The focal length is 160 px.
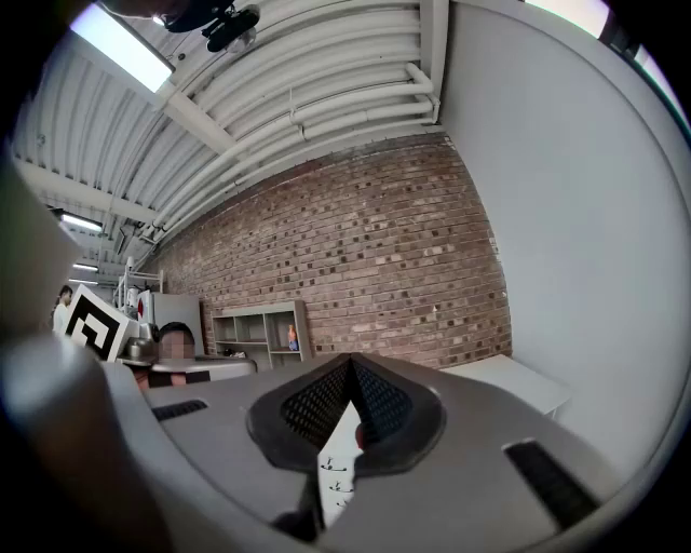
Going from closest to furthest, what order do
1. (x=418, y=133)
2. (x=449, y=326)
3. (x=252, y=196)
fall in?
(x=449, y=326), (x=418, y=133), (x=252, y=196)

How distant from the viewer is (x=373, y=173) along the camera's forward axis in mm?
1134

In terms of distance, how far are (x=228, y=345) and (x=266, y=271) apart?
78.3cm

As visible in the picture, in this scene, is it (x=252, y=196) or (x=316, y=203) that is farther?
(x=252, y=196)

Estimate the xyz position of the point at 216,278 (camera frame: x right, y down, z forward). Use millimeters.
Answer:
(-1362, 27, 1415)

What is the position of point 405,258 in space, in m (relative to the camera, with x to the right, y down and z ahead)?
(0.361, -0.108, 1.006)

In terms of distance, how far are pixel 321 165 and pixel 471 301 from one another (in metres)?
1.554

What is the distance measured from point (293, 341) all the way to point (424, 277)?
93.0 cm

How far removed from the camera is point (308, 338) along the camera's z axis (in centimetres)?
107.2

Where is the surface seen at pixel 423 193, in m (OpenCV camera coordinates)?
(0.528, -0.576, 1.025)

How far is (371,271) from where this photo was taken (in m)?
1.046

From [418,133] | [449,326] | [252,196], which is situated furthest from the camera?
[252,196]

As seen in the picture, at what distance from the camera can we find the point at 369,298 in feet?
3.378

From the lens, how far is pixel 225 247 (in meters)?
1.424

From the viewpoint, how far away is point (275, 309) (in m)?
1.031

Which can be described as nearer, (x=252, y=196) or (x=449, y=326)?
(x=449, y=326)

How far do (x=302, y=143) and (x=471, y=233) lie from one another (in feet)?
4.848

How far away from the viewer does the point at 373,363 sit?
3.56 inches

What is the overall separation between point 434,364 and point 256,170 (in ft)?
6.947

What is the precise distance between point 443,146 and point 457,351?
5.103 feet

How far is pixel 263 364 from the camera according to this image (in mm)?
1134

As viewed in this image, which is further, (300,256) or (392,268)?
(300,256)

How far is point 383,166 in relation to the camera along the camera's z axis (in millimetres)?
1120
